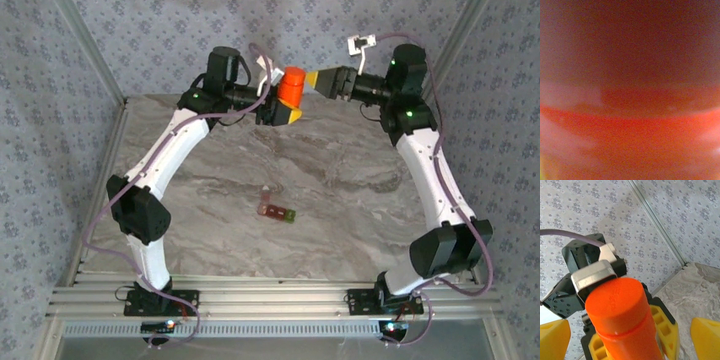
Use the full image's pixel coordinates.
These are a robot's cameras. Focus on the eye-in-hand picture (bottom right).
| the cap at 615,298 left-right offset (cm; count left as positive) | +1.1 |
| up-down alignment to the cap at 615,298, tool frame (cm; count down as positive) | -0.3 |
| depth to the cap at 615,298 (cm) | 11.5 |
